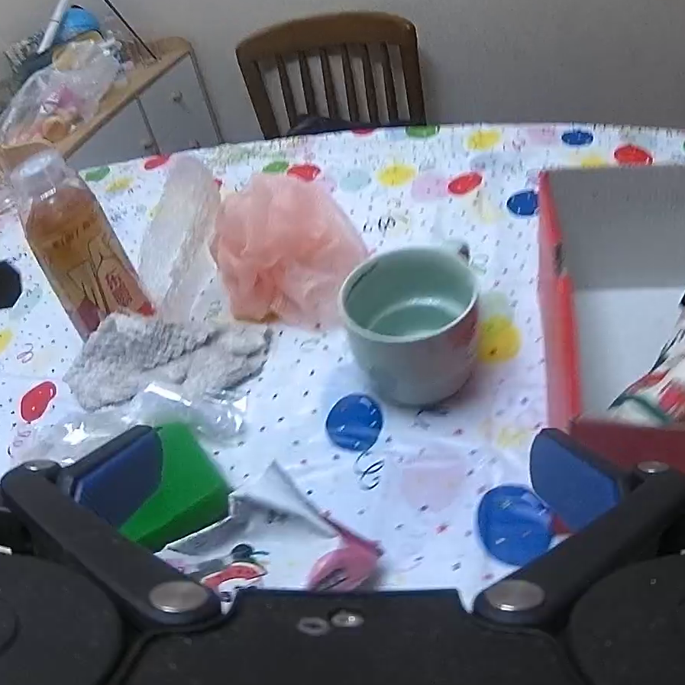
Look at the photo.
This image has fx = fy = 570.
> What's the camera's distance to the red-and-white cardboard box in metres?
~0.36 metres
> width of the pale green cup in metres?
~0.08 metres
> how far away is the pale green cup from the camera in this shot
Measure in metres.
~0.38 metres
